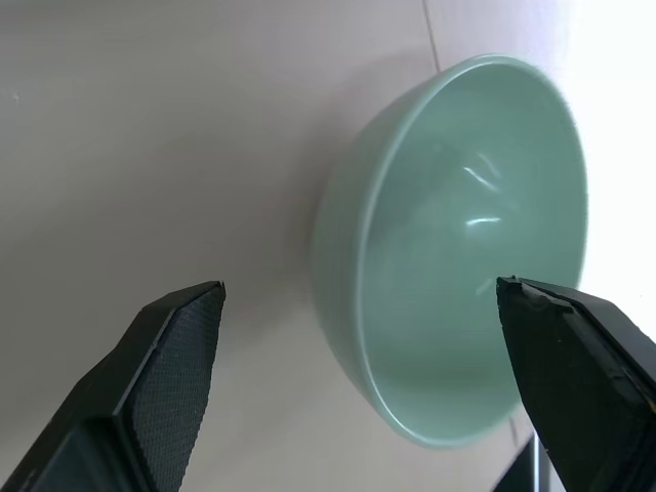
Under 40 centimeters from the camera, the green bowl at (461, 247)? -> yes
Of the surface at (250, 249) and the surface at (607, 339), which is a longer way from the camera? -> surface at (250, 249)
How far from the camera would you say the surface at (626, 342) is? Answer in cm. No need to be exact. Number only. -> 6
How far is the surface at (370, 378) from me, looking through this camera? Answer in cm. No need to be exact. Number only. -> 10
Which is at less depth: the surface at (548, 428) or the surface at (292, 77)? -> surface at (548, 428)
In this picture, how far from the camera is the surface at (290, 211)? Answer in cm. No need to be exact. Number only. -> 15
